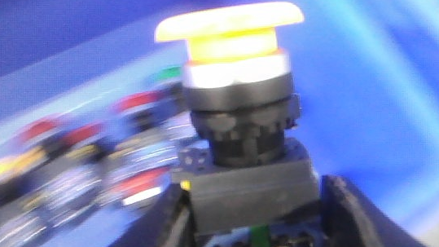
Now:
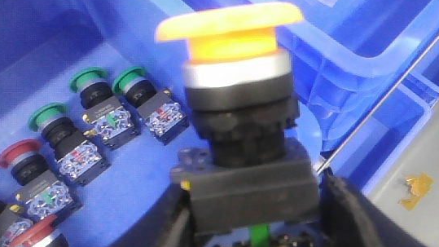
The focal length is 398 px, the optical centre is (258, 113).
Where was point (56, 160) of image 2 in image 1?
[170, 118]
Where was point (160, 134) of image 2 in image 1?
hidden
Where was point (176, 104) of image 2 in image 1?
hidden
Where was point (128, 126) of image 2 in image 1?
hidden
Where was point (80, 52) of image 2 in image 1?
hidden
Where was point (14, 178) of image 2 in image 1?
[130, 124]
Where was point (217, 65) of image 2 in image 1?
moved
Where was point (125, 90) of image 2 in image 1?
hidden
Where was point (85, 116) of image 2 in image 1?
hidden
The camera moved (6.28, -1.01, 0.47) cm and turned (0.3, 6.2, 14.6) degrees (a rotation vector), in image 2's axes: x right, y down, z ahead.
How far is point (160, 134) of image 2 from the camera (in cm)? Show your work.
Same point in image 1: hidden, so can't triangulate
Depth by eye ≈ 37.8 cm
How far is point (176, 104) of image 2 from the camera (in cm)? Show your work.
Same point in image 1: hidden, so can't triangulate
Depth by eye ≈ 38.7 cm
